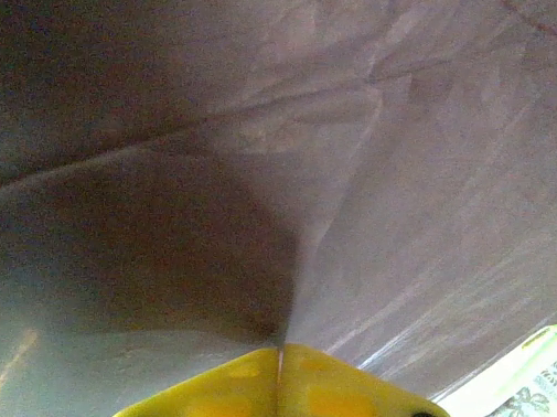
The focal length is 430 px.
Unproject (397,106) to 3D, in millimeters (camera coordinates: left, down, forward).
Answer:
(-20, -17, 72)

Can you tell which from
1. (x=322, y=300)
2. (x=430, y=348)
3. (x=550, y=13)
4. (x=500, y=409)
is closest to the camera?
(x=550, y=13)

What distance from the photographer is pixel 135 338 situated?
0.253 feet

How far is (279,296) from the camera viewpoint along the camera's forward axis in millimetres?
92

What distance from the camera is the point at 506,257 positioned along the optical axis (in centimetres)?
15.1

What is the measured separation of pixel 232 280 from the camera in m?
0.081

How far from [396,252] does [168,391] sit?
0.062m

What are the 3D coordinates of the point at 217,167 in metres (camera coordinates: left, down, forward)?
(0.009, -0.006, 0.061)

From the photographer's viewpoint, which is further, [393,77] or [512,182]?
[512,182]

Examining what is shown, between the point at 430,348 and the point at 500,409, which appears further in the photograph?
the point at 500,409

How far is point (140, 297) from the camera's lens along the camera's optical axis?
0.071 m

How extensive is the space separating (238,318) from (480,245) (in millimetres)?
82

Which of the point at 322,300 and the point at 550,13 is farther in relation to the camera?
the point at 322,300

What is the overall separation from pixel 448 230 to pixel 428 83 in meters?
0.053

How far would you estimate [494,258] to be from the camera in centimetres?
14.6

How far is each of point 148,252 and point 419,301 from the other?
99mm

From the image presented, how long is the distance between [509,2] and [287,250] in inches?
2.20

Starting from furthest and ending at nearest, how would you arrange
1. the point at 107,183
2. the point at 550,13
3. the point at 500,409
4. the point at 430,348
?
the point at 500,409 → the point at 430,348 → the point at 550,13 → the point at 107,183

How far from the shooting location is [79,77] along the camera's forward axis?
4.3cm

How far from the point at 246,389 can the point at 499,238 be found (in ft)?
0.329

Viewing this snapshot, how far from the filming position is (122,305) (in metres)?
0.070

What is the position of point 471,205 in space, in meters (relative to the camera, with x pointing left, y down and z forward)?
(-0.049, -0.001, 0.111)

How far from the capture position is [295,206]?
0.250 ft
